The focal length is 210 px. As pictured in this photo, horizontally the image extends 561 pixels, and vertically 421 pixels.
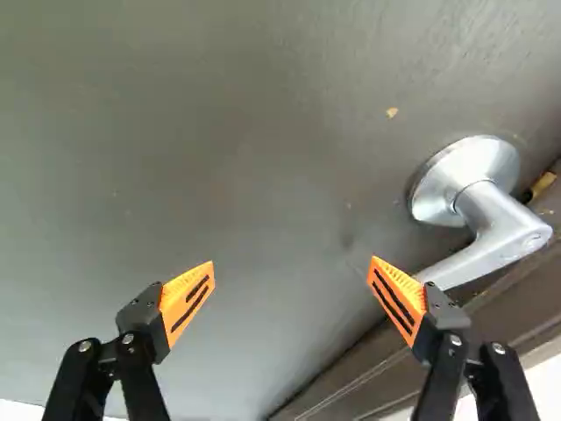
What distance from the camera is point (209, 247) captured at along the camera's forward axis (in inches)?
8.07

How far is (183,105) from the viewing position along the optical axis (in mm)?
133

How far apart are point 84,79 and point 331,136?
0.158 m

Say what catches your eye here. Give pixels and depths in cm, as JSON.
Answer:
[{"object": "metal handle", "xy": [499, 217], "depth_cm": 13.2}]

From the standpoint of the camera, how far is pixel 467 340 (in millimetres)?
104

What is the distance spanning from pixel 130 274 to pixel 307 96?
245mm

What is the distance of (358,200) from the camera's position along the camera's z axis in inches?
6.99

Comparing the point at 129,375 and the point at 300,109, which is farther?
the point at 300,109

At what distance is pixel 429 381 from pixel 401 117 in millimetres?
148

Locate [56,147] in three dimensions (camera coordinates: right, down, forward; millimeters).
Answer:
(-165, -51, 145)

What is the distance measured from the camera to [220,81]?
12.6 cm

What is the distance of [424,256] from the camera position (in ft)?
0.719

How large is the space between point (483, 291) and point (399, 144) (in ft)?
0.544

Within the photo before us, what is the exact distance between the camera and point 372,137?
5.82 inches

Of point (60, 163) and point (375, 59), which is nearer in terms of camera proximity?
point (375, 59)

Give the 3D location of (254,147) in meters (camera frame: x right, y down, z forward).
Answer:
(-0.024, -0.051, 0.150)

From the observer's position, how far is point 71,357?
0.094m

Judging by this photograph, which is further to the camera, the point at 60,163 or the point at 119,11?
the point at 60,163
